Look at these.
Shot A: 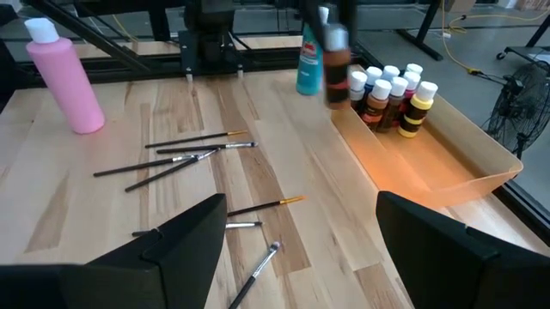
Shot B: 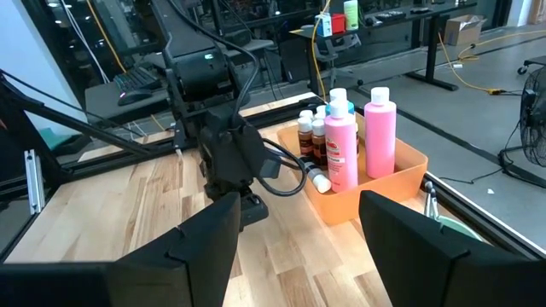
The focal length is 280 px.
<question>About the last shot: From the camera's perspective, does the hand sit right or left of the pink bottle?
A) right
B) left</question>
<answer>B</answer>
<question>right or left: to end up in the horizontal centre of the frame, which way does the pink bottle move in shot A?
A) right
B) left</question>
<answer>A</answer>
